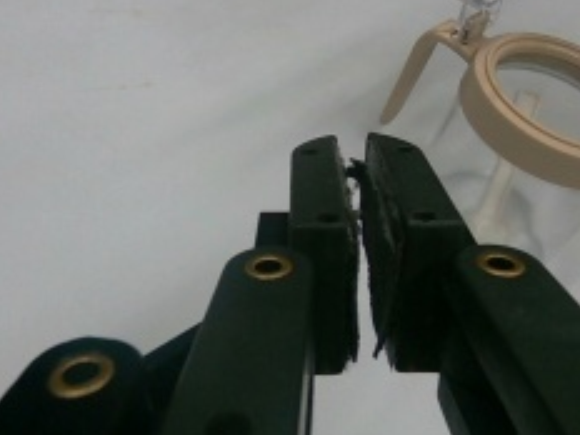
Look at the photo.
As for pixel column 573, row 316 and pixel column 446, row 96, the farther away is pixel column 446, row 96.
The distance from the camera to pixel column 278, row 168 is twenty-nine centimetres.
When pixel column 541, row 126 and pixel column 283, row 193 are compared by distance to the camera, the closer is pixel column 541, row 126.
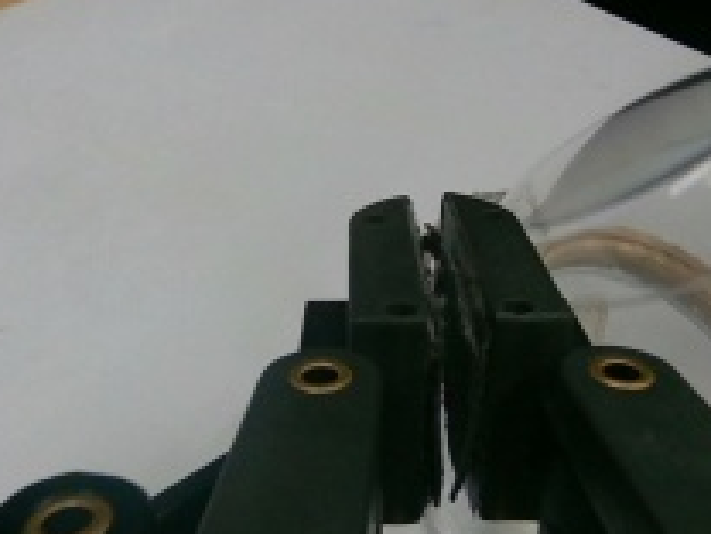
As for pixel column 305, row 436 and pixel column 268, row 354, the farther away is pixel column 268, row 354.
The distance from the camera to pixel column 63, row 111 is thirty-six centimetres.
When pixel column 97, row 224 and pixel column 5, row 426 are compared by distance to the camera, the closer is pixel column 5, row 426.
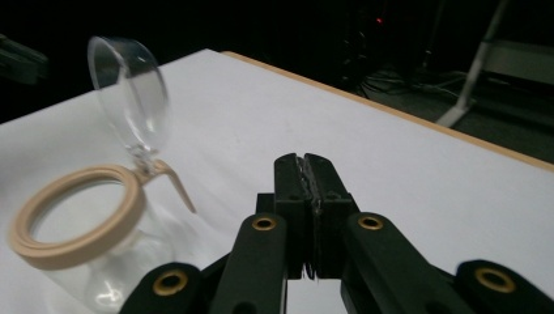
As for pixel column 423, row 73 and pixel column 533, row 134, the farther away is pixel column 423, row 73.
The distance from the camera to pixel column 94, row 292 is twenty-three centimetres.
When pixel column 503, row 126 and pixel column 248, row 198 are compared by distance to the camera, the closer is pixel column 248, row 198.
